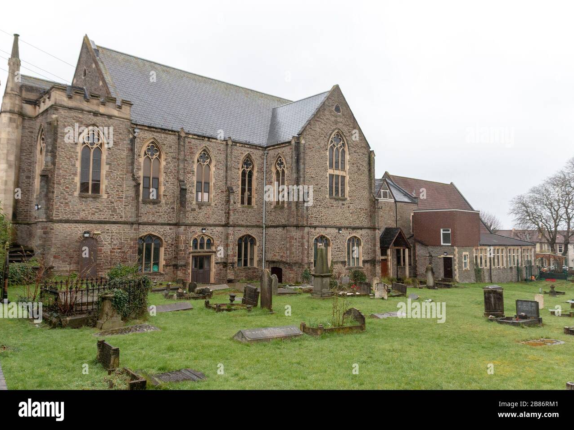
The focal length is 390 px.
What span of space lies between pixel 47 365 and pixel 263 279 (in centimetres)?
891

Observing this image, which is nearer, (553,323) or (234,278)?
(553,323)

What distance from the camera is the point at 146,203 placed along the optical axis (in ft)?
77.3

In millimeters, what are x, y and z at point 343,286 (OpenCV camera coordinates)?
(3505, 4469, 24407)

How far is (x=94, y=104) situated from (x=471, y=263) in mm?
32171

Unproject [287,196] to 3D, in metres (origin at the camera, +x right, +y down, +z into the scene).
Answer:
(0.07, -1.28, 27.52)

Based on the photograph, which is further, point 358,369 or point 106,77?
point 106,77

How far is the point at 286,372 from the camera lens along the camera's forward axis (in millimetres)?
8352

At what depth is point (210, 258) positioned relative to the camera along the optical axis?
26224 mm

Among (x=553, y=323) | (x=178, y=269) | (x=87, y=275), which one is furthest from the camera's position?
(x=178, y=269)

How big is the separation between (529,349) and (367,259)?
1945 cm

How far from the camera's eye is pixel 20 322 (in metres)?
12.5

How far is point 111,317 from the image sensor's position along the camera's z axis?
480 inches

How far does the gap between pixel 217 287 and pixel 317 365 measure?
1468 cm

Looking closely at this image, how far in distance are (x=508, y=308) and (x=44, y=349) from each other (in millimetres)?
19101

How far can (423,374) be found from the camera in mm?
8394

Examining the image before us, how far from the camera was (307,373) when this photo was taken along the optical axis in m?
8.30

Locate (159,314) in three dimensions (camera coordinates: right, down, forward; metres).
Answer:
(-4.85, 3.78, 14.96)

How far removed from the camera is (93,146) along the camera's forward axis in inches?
846

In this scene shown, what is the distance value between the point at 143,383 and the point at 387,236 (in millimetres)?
29524
